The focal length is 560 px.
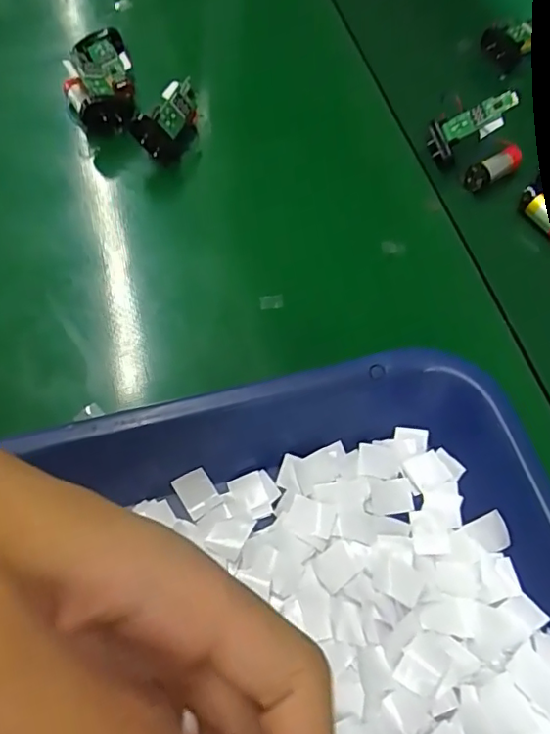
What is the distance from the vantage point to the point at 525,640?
0.213 meters

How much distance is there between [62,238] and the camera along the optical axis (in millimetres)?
315

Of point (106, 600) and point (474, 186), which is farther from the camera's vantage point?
point (474, 186)

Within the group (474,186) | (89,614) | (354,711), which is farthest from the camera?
(474,186)

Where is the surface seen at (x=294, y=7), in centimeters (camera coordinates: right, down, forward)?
(2.4, -46.0, 72.0)

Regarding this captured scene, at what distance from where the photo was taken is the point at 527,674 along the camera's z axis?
207mm

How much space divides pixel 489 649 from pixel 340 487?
0.084m

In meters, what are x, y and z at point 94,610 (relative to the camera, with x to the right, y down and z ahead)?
(-0.037, 0.050, 0.115)

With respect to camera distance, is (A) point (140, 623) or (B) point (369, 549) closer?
(A) point (140, 623)

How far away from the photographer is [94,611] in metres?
0.115

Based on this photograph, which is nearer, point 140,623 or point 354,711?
point 140,623

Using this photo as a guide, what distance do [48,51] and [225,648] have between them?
422mm

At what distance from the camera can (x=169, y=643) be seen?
0.403ft

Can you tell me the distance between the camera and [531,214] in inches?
13.30

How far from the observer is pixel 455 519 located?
0.805 feet

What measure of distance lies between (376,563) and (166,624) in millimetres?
135

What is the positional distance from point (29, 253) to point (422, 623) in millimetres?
274

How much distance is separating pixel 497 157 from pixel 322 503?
248 millimetres

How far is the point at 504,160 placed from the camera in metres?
0.353

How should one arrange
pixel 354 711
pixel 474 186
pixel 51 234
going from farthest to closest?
1. pixel 474 186
2. pixel 51 234
3. pixel 354 711

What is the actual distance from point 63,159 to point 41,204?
0.112 feet

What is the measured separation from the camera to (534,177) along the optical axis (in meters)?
0.346

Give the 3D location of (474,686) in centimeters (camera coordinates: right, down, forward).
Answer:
(7.2, 11.6, 20.5)
